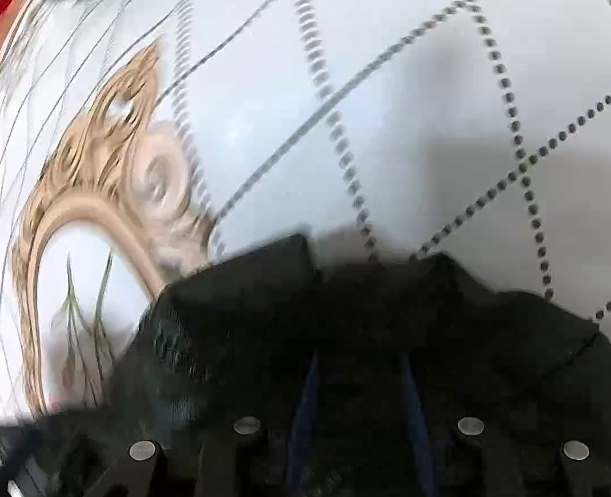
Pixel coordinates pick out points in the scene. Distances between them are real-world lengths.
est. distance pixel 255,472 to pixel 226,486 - 12 millimetres.
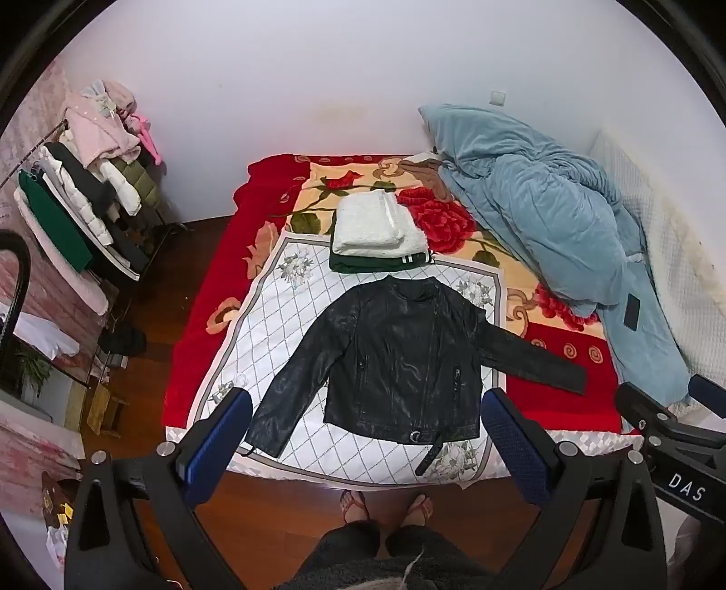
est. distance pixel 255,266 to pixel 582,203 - 1298 millimetres.
